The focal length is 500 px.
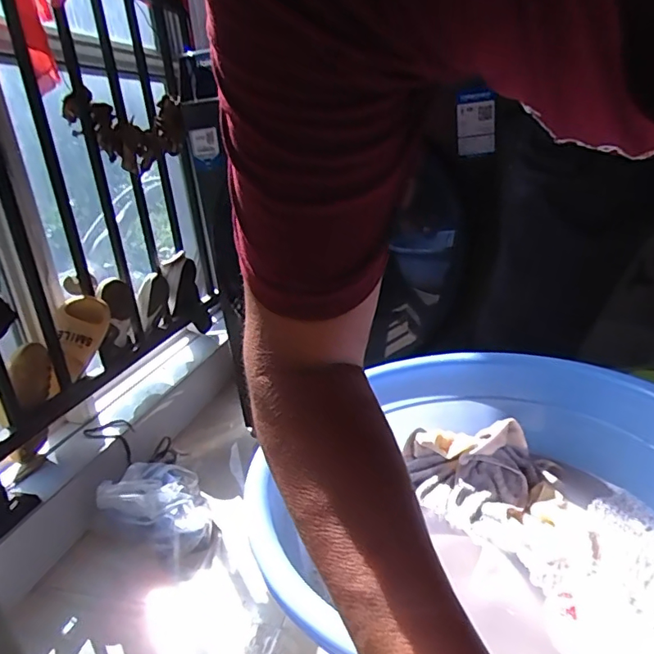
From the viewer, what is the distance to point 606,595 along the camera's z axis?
0.415 m

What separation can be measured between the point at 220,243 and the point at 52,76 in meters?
0.452

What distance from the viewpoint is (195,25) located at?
1.331 meters

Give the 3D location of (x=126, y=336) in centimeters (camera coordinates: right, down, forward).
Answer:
(-49.8, 2.3, 124.5)

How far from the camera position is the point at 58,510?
3.109 ft

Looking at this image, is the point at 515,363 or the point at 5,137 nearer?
the point at 515,363

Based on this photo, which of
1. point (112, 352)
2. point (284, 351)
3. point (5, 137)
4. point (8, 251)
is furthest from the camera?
point (112, 352)

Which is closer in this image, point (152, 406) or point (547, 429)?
point (547, 429)

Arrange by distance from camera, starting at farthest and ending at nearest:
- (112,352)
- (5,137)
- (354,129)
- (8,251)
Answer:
1. (112,352)
2. (8,251)
3. (5,137)
4. (354,129)

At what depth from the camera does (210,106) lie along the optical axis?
104.2cm

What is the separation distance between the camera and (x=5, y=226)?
38.04 inches

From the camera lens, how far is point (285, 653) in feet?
2.373

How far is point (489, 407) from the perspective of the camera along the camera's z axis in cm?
61.4

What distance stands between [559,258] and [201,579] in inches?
31.14

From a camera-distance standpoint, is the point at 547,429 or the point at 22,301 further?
the point at 22,301

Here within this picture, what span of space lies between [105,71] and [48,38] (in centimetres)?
19.1

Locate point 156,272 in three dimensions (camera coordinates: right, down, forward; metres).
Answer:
(-0.442, -0.142, 1.301)

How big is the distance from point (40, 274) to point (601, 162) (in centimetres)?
99.1

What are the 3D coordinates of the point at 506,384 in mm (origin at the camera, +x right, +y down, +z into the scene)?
(212, 69, 594)

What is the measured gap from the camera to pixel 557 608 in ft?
1.339

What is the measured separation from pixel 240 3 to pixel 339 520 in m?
0.221

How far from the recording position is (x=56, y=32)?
3.326ft

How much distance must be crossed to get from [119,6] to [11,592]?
1.280m
